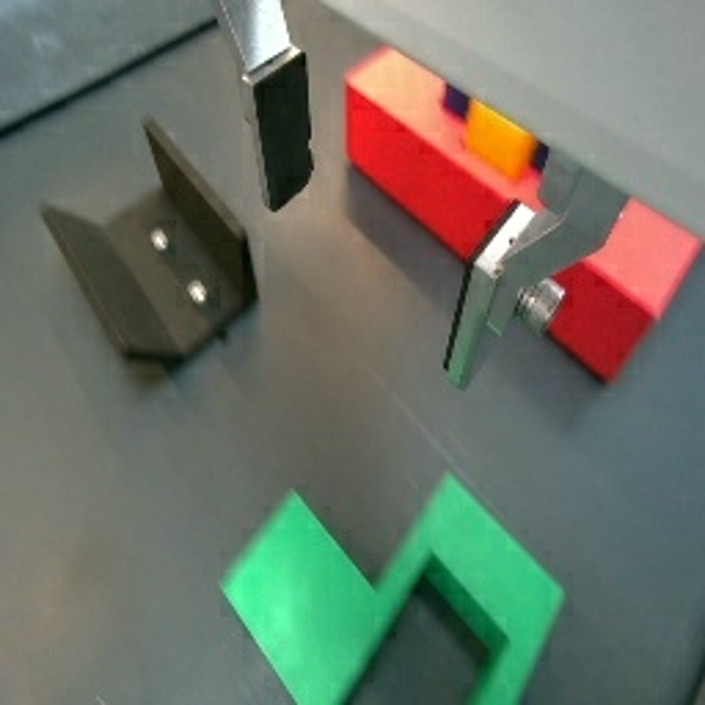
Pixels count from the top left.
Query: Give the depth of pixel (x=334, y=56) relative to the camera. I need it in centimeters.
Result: 42.6cm
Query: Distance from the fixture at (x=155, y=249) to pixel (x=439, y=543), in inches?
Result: 9.5in
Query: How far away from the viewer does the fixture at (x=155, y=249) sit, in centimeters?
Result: 30.4cm
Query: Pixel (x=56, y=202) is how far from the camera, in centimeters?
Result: 33.7cm
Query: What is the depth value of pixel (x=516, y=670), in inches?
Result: 6.7in
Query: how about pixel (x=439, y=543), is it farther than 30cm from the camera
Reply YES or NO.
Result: NO
